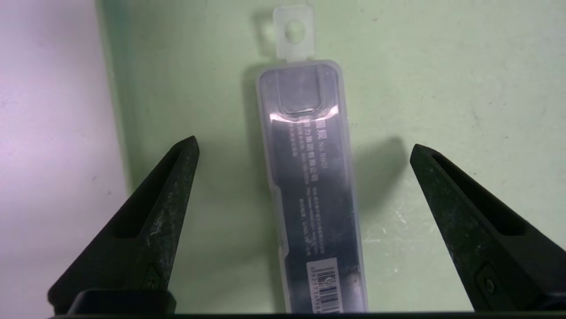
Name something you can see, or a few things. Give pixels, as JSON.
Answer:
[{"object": "clear plastic blade case", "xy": [311, 186]}]

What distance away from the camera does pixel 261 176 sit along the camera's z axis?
11.9cm

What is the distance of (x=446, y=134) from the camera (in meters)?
0.12

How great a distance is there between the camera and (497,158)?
12.5 cm

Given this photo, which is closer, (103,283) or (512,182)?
(103,283)

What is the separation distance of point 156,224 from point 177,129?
0.05 m

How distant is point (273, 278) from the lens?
0.12 meters

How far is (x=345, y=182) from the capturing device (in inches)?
4.59

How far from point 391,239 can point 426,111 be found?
0.06 m

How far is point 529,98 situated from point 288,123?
10.6 cm

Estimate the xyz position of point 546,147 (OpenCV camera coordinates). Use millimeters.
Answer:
(118, -5, 125)

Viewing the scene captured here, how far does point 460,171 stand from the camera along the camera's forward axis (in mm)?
96

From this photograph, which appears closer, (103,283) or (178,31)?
(103,283)

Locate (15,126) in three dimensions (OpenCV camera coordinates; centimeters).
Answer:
(-10.4, -1.2, 11.1)

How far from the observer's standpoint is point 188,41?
0.358 feet

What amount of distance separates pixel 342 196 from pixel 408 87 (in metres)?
0.05

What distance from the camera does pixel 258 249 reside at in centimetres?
12.3
